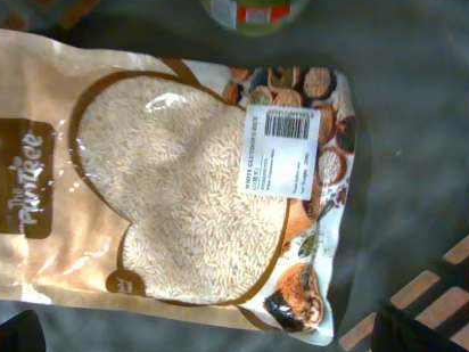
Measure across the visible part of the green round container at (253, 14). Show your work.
Physical size ~ 4.9 cm
Edges: (208, 14), (297, 14)
Size in pixels = 297 - 208 = 89 px
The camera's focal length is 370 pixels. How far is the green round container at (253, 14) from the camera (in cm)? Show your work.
Distance = focal length * physical size / size in pixels = 370 * 4.9 / 89 = 20.4 cm
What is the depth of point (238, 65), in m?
0.214
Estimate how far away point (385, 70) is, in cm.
21.2
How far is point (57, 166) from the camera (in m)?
0.209
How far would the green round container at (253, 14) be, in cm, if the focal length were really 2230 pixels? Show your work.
Distance = focal length * physical size / size in pixels = 2230 * 4.9 / 89 = 122.8 cm
